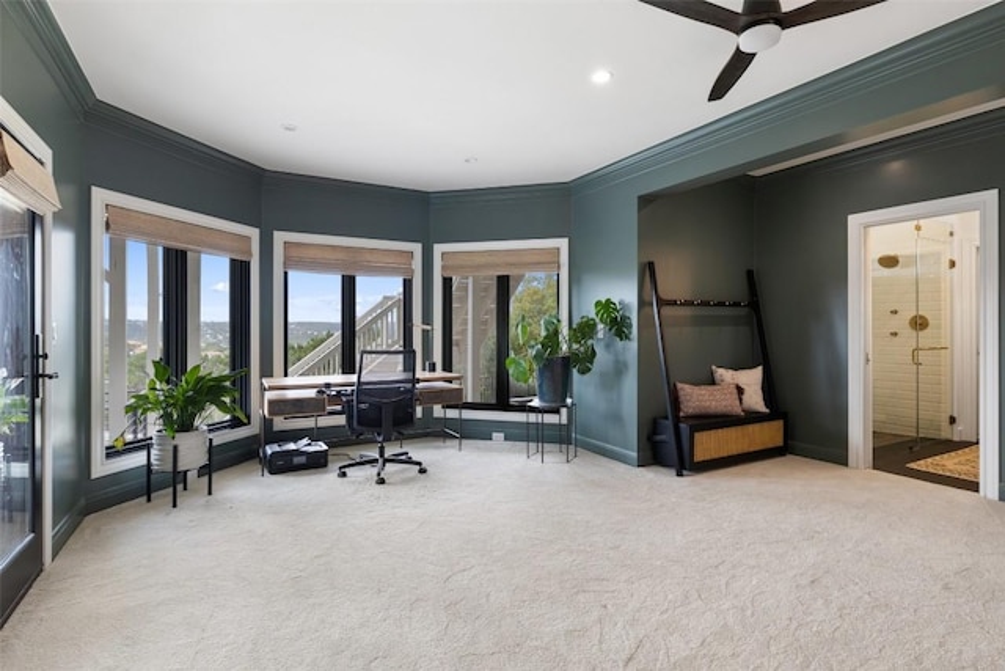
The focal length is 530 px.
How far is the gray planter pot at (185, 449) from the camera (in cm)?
348.4
